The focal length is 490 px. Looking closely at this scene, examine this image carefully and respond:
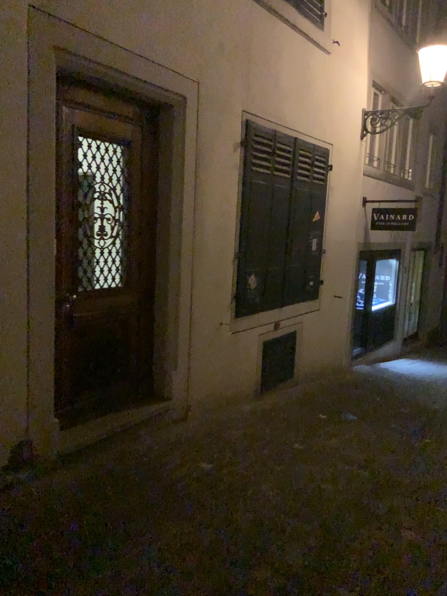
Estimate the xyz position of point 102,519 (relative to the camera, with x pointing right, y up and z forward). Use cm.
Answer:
(-69, -131, 285)

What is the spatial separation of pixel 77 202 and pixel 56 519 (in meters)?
2.10

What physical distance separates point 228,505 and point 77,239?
2121 mm

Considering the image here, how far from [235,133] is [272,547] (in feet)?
12.0

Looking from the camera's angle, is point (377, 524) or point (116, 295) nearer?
point (377, 524)

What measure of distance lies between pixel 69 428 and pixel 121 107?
2.51m

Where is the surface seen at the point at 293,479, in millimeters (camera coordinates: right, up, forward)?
(520, -1384, 3639)

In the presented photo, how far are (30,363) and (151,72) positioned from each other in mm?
2308

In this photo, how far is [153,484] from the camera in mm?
3334

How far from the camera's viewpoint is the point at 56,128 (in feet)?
10.2

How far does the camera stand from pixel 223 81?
4629 mm

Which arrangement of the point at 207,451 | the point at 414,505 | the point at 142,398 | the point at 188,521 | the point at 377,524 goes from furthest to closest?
1. the point at 142,398
2. the point at 207,451
3. the point at 414,505
4. the point at 377,524
5. the point at 188,521

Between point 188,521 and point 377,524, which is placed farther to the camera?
point 377,524

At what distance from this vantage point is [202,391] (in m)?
4.88

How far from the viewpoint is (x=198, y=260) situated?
15.1 ft

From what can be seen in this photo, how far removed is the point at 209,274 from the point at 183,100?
62.0 inches

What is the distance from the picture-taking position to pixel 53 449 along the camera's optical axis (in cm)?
341

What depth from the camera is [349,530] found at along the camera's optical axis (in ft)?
9.84

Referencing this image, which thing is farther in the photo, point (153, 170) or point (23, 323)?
point (153, 170)

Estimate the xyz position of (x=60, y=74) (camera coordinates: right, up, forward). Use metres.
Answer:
(-1.03, 1.38, 3.15)

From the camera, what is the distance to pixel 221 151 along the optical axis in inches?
186

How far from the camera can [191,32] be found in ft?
13.5

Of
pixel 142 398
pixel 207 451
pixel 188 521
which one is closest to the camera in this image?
pixel 188 521
